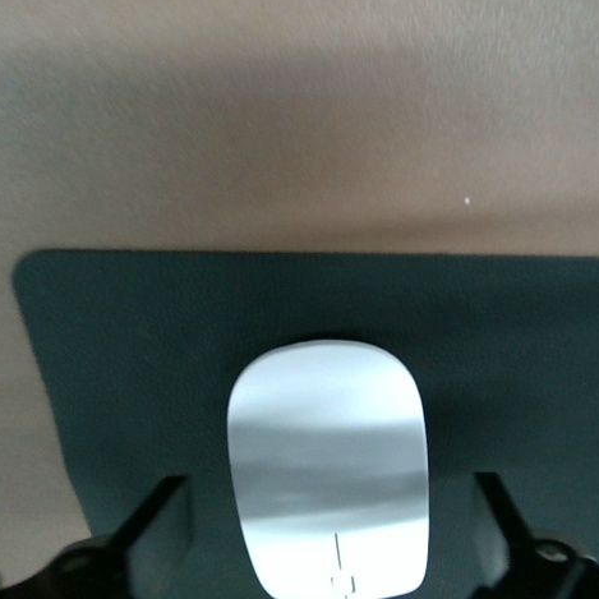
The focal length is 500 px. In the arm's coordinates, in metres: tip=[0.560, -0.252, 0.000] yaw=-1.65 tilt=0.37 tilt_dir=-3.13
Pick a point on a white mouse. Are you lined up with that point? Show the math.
White mouse: at (327, 466)
Going straight down, the gripper lands at: (334, 485)
Error right in the image: about -0.001 m
Error up in the image: about 0.018 m
Image right, in the arm's axes = (cos(yaw), sin(yaw)) = (cos(-1.65), sin(-1.65)) = (-0.079, -0.997)
Image up, in the arm's axes = (-sin(yaw), cos(yaw)) = (0.997, -0.079)
Move = error right * image right + error up * image up = -0.001 * (-0.079, -0.997) + 0.018 * (0.997, -0.079) = (0.018, 0.000) m
New position = tip + move = (0.560, -0.252) + (0.018, 0.000) = (0.578, -0.252) m
Distance to move = sqrt(0.018^2 + 0.000^2) = 0.018 m
Lined up (within 0.02 m)? 0.018 < 0.02, so yes
